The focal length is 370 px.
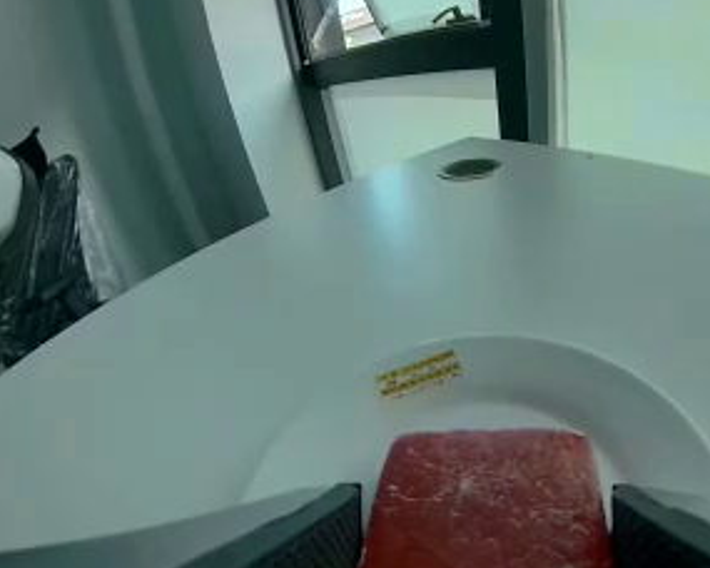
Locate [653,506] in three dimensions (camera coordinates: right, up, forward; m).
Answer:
(0.067, -0.055, 0.062)

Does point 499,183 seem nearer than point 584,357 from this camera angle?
No

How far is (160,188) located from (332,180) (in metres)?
0.946

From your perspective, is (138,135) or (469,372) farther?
(138,135)

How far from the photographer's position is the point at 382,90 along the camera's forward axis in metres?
1.099

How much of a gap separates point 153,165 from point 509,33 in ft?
5.583

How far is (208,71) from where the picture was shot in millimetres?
1295

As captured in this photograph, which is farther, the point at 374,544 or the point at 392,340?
the point at 392,340

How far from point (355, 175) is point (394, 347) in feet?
4.568

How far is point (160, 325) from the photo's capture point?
281mm

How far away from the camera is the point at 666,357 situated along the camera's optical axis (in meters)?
0.124

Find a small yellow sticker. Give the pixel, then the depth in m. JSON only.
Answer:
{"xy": [417, 372], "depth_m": 0.153}

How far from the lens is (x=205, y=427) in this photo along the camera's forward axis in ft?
0.595

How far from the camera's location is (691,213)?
0.206 m

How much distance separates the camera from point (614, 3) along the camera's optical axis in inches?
18.08

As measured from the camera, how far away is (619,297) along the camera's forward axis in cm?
16.3

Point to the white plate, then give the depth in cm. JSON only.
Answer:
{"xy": [317, 427], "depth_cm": 14.9}

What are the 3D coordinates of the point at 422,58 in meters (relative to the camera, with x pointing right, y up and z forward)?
(0.136, 0.552, 0.840)

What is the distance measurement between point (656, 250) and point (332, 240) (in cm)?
24.1
